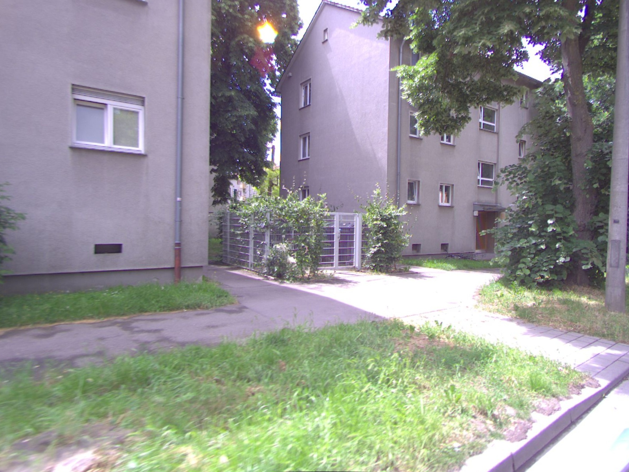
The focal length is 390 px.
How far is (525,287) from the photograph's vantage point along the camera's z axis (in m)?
7.66

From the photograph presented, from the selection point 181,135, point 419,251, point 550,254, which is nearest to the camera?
point 181,135

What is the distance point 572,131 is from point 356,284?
18.9 feet

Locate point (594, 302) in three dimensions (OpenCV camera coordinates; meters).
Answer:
(4.89, 1.12, 6.69)

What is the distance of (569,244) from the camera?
25.8ft

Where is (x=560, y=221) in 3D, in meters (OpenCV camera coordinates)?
(5.22, -0.30, 8.14)

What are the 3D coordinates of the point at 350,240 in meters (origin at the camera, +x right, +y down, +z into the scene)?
(1.11, 0.15, 12.11)

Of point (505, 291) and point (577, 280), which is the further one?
point (577, 280)

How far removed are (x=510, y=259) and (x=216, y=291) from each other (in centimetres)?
644

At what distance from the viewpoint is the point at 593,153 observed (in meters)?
8.08

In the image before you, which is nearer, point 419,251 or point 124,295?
point 124,295

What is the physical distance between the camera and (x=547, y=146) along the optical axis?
9.54 meters

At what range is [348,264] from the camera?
44.8 ft

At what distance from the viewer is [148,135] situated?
299 inches

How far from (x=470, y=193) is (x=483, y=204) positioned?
0.83 m

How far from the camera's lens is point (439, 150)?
17.3m

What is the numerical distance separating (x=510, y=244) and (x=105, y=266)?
8.54 m

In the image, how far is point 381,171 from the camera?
1600 centimetres

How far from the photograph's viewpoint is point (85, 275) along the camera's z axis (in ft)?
23.5

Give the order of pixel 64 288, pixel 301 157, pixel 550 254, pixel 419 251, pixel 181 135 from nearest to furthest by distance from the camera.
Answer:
pixel 64 288, pixel 181 135, pixel 550 254, pixel 419 251, pixel 301 157

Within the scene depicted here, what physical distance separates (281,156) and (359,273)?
1382 centimetres

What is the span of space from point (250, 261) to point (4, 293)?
18.6 ft

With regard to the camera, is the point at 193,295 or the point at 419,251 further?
the point at 419,251
